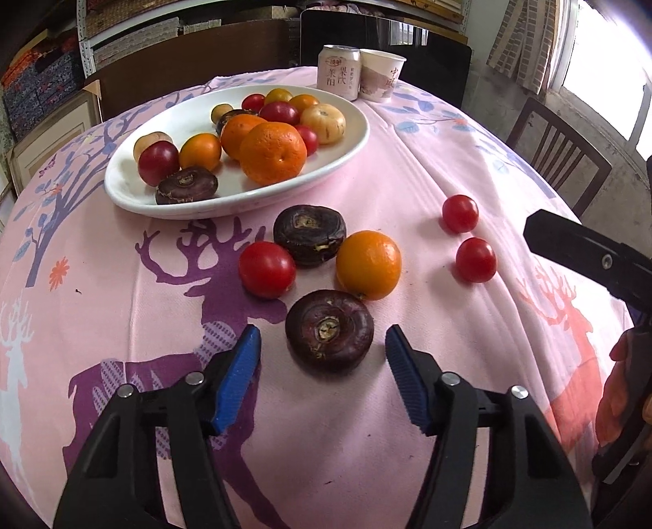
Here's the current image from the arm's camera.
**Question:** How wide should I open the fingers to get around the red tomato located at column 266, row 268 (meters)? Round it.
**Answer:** 0.03 m.

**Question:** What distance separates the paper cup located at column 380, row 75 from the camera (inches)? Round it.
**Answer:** 11 in.

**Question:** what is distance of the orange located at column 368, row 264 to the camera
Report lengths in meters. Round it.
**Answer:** 0.12 m.

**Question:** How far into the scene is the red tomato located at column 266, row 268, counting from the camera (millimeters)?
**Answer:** 120 mm.

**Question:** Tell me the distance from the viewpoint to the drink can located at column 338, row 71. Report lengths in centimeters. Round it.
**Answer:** 27 cm.

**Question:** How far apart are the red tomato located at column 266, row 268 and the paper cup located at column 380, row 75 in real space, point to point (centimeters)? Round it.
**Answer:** 35 cm.

